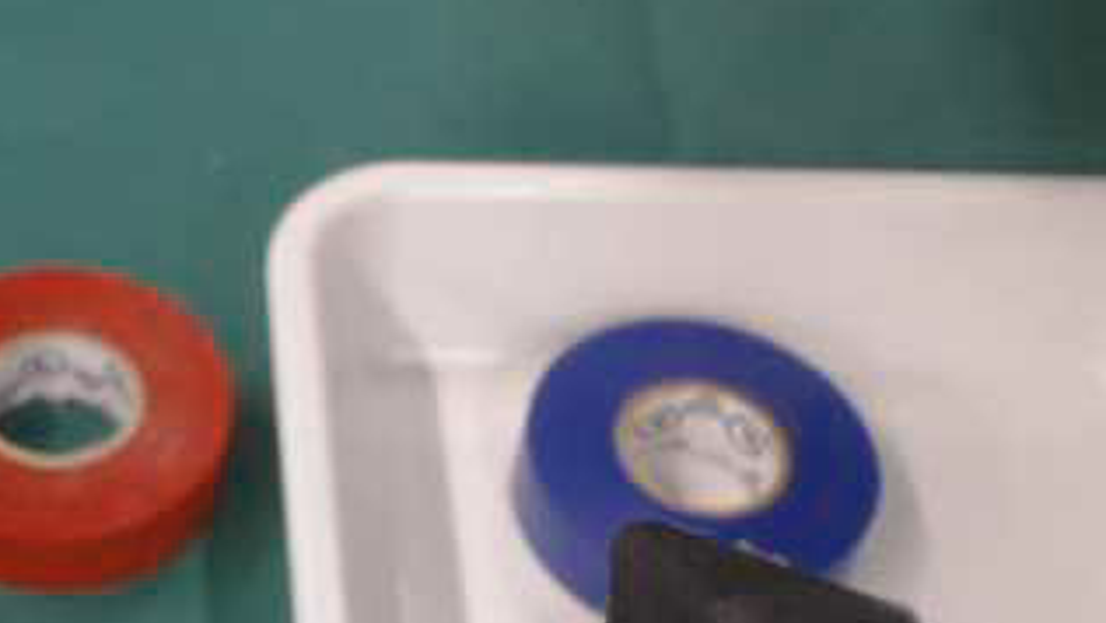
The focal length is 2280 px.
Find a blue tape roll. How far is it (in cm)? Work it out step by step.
Location: (694, 428)
Endpoints: (521, 481), (863, 425)
Size in pixels = sqrt((863 - 521)^2 + (481 - 425)^2) = 347 px
Physical size ≈ 6.9 cm
Depth = focal length * physical size / size in pixels = 2280 * 6.9 / 347 = 45.3 cm
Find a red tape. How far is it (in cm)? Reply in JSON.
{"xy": [15, 516], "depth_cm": 44.4}
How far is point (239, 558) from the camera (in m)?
0.466
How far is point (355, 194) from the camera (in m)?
0.465
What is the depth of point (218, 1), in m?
0.568
